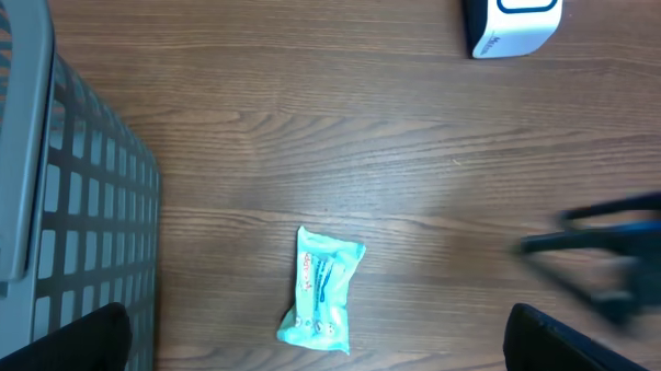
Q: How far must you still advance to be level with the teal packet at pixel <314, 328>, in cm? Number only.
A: 21.4
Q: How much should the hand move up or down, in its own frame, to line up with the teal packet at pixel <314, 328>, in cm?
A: down by 22.6
